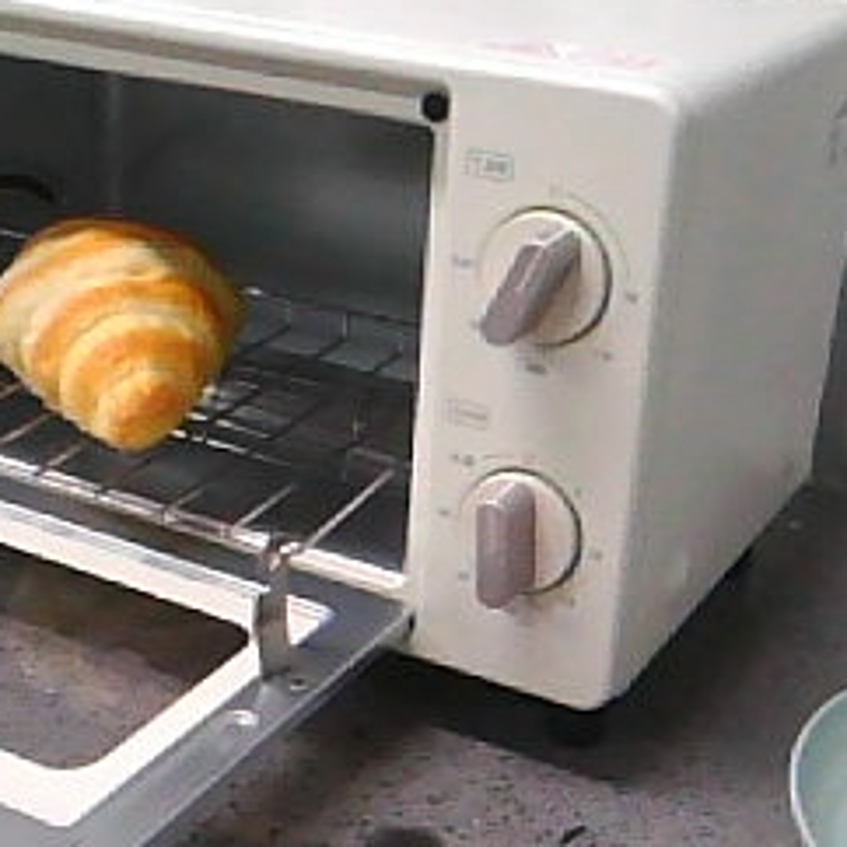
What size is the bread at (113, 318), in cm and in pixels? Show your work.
Actual size ≈ 7.1 cm
Edges: (50, 403), (176, 235)
Size in pixels = √((176 - 50)² + (403 - 235)²) = 210 px
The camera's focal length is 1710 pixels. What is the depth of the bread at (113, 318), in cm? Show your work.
Depth = focal length × actual size / size in pixels = 1710 × 7.1 / 210 = 57.8 cm
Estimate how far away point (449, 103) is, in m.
0.462
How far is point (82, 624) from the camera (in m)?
0.581
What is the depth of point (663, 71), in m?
0.450
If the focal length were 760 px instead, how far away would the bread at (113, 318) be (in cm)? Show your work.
Depth = focal length × actual size / size in pixels = 760 × 7.1 / 210 = 25.7 cm
